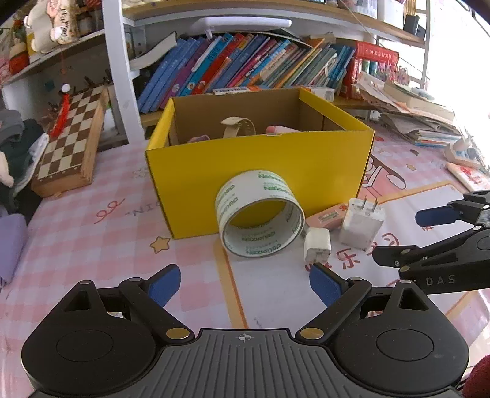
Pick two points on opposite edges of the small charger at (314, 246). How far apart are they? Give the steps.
True size ≈ 2.8 cm
Endpoints: (303, 246), (331, 246)
Size in pixels = 331 − 303 = 28 px
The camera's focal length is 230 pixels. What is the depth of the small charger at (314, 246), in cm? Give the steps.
Depth = focal length × true size / size in pixels = 230 × 2.8 / 28 = 23.0 cm
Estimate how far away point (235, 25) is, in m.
0.360
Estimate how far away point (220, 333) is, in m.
0.060
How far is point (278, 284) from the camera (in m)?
0.217
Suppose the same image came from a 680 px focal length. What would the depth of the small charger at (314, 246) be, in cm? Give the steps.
Depth = focal length × true size / size in pixels = 680 × 2.8 / 28 = 68.0 cm
